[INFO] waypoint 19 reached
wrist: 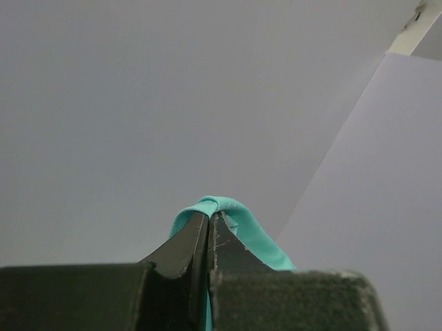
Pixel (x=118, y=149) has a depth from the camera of 0.481 m.
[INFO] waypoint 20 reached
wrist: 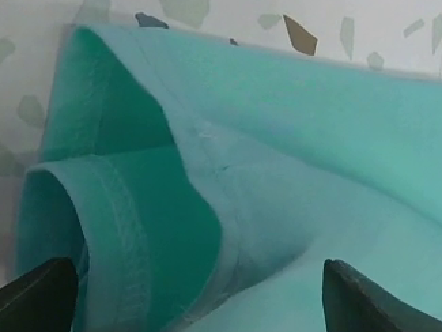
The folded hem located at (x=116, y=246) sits 0.133 m from the camera.
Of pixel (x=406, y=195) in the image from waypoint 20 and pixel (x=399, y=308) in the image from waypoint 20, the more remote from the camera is pixel (x=406, y=195) in the image from waypoint 20.
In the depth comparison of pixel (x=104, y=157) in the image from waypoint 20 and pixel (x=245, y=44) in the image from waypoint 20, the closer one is pixel (x=104, y=157) in the image from waypoint 20.
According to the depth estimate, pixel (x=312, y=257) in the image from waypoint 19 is 0.903 m from the camera.
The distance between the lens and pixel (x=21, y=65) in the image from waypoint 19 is 0.349 m.
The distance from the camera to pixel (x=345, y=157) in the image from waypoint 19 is 0.839 m.
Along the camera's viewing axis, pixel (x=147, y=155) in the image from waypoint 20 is 0.152 m out.
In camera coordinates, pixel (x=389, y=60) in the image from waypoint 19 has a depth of 0.758 m.
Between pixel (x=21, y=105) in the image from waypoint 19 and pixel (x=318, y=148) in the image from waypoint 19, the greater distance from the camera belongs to pixel (x=318, y=148) in the image from waypoint 19.
